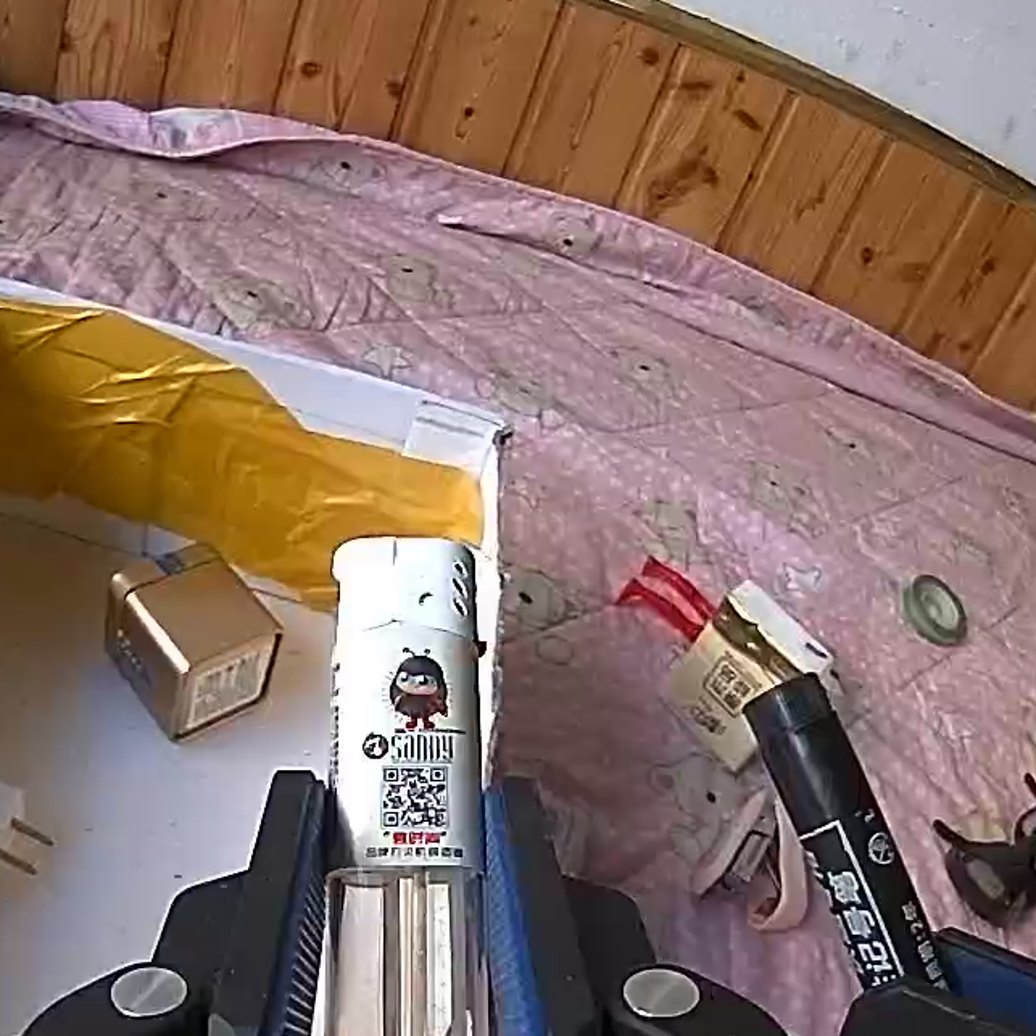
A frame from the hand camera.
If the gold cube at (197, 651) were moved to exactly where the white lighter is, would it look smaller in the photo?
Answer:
no
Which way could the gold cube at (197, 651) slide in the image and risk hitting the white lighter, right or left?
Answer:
right
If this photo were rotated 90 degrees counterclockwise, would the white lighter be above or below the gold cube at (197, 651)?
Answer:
above
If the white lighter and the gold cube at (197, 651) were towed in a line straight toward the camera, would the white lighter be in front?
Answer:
yes
